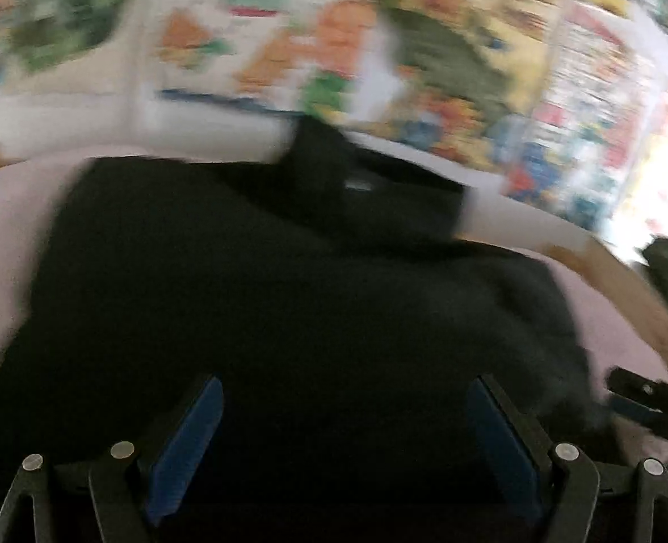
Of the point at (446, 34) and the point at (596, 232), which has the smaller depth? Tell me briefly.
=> Going with the point at (446, 34).
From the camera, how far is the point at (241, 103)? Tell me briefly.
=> Close to 39.1 centimeters.
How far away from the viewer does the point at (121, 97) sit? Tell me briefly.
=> Close to 36.4 centimeters.
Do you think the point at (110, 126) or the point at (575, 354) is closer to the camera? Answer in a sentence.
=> The point at (575, 354) is in front.
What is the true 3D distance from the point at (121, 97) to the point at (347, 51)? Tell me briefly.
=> Roughly 30.6 centimeters.
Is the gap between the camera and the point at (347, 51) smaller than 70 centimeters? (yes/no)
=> Yes.
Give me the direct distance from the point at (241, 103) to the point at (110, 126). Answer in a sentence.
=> I'd say 19.7 centimeters.
